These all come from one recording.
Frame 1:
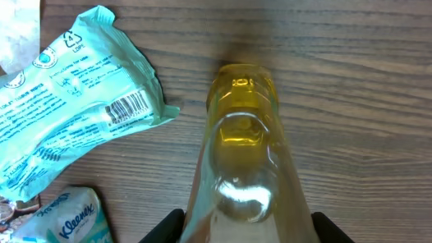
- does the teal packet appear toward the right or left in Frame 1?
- Left.
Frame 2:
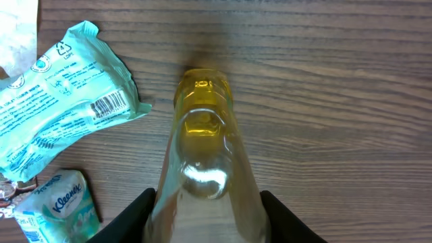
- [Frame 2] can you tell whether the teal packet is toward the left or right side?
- Left.
